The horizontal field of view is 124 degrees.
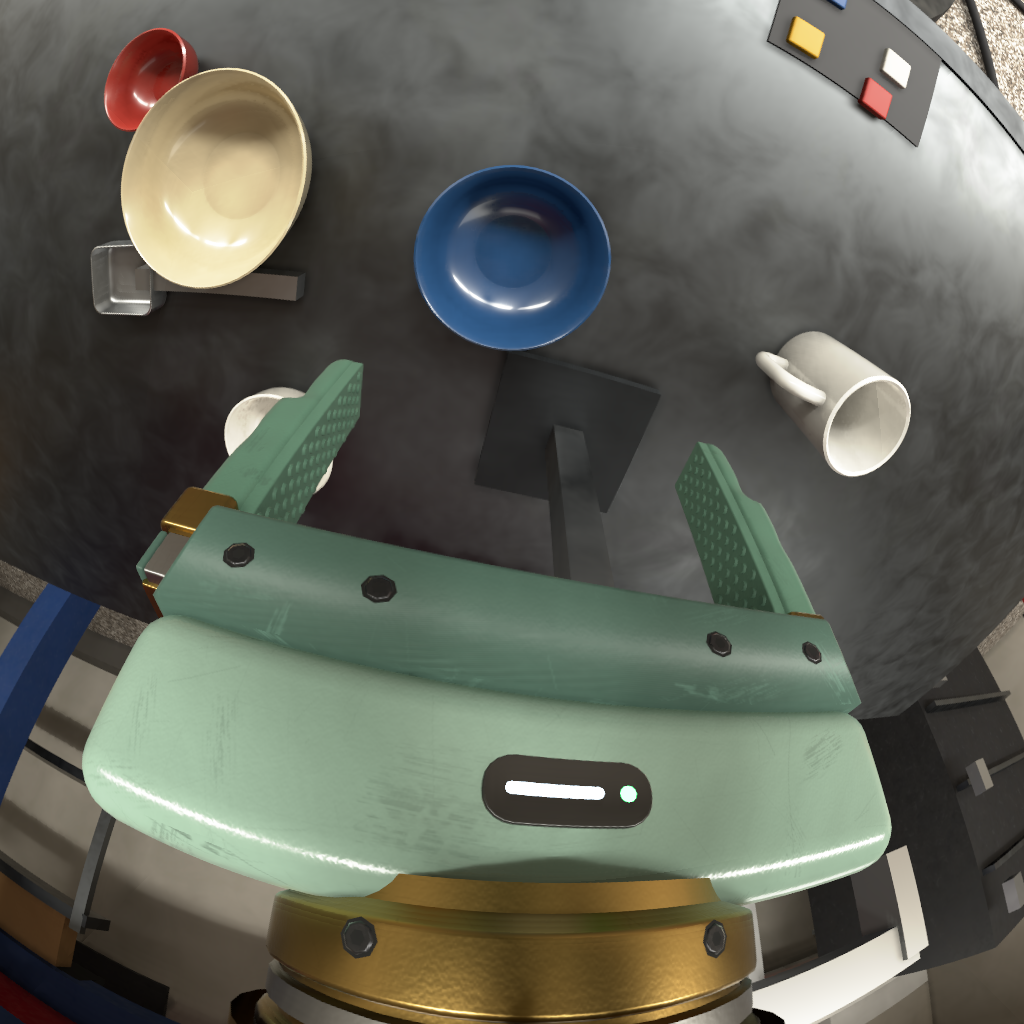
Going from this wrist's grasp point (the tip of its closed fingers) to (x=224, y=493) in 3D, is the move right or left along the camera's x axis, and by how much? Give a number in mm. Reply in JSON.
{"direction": "left", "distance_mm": 63}

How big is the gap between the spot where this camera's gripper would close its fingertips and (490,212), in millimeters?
199

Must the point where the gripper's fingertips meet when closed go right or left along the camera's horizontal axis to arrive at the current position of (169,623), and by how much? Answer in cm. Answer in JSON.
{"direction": "left", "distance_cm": 4.8}

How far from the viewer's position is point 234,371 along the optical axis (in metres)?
0.338

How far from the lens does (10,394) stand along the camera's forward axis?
0.326 metres

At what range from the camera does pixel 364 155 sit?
9.47 inches

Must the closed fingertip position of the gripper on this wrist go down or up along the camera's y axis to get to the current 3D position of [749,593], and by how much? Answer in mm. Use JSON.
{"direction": "down", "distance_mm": 48}

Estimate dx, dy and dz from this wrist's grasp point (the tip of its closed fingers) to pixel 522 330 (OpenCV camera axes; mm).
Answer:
(1, -91, 144)

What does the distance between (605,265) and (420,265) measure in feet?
0.360

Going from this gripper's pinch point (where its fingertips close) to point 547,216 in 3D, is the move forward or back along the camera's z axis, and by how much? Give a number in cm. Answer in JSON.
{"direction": "forward", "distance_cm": 11.2}

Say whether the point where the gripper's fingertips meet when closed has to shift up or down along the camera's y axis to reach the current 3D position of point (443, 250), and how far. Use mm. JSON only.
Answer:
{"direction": "up", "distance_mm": 140}

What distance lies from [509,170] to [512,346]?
110 millimetres

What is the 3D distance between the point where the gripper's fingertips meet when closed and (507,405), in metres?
0.208

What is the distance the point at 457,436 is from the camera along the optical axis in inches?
14.95

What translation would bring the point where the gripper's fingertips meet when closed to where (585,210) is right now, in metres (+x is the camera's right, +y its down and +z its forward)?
(0.037, -0.147, 0.085)

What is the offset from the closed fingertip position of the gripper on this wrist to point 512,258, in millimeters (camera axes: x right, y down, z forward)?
(-6, -140, 134)

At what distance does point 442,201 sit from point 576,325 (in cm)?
11.1

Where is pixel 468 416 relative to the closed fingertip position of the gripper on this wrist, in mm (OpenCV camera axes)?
(-40, -47, 218)

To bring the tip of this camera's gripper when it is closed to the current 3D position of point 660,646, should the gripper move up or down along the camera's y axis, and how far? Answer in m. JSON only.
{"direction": "down", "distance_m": 0.047}

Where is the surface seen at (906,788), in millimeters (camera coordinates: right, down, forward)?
(1912, 1340, 1442)
